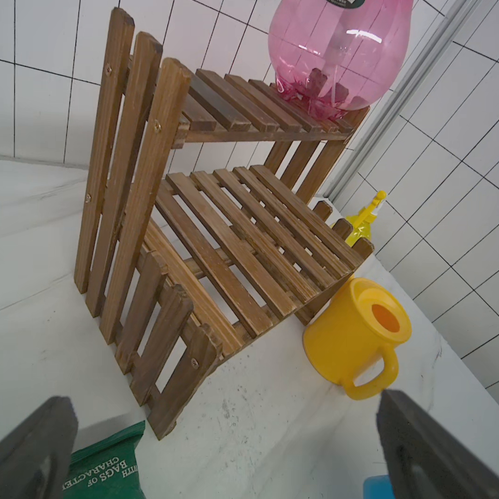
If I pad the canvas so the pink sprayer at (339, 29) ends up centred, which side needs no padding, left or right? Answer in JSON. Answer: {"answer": "left"}
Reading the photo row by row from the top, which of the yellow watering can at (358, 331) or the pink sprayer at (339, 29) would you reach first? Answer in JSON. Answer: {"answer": "the pink sprayer"}
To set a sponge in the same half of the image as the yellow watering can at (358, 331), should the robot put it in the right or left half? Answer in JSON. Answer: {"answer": "right"}
